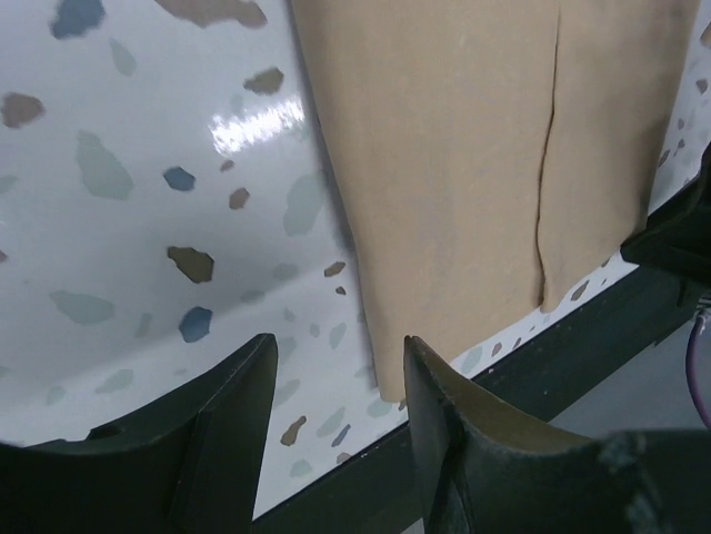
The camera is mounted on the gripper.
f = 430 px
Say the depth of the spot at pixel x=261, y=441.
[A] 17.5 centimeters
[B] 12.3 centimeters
[B] 12.3 centimeters
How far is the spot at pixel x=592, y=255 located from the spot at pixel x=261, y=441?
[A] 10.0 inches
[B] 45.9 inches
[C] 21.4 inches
[A] 10.0 inches
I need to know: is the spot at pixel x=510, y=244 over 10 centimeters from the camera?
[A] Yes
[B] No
[A] Yes
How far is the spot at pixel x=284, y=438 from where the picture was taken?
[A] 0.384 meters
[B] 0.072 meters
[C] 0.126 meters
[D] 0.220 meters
[D] 0.220 meters
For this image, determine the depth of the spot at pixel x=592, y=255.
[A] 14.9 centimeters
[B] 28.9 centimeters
[B] 28.9 centimeters
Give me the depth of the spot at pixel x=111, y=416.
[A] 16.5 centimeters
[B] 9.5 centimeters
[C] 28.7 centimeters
[A] 16.5 centimeters
